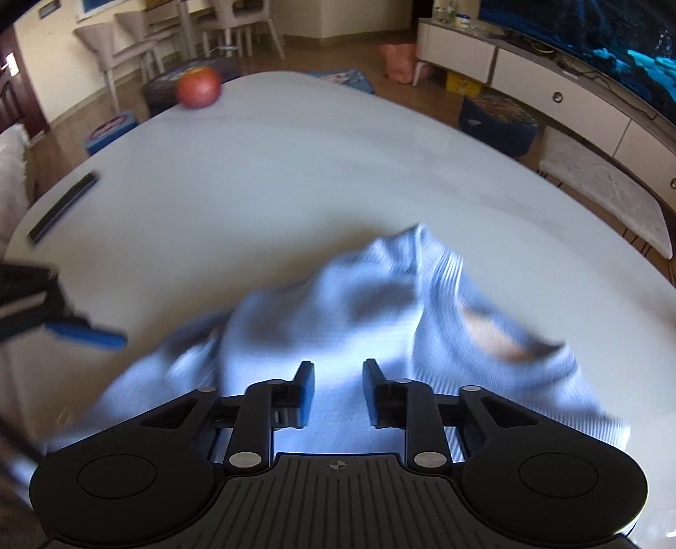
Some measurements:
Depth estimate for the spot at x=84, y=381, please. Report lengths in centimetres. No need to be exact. Approx. 20 cm
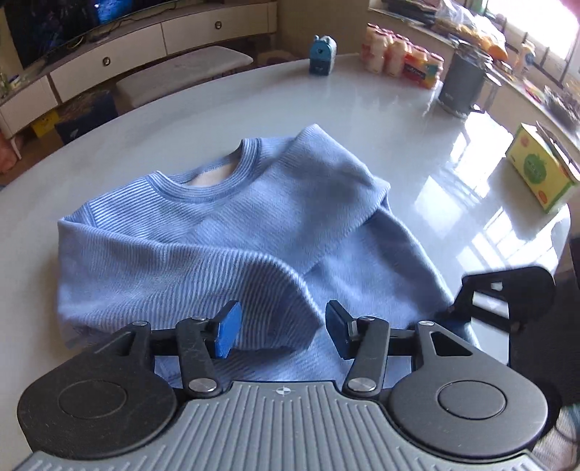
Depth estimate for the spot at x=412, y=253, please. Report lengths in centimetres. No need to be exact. Approx. 24 cm
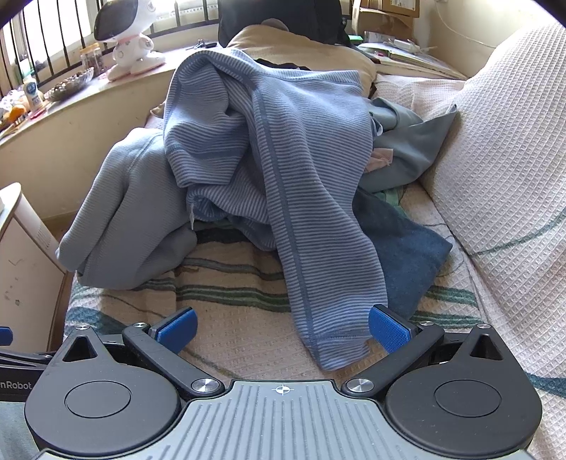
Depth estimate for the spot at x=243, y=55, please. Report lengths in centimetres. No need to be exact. Approx. 25 cm
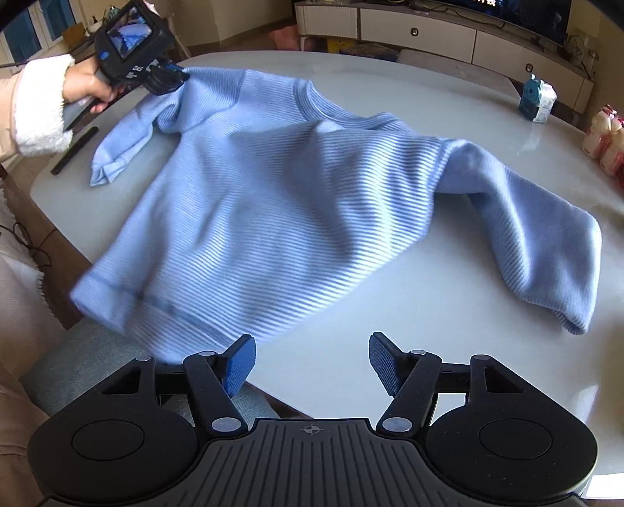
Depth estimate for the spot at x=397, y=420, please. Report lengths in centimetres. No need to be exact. Approx. 6 cm
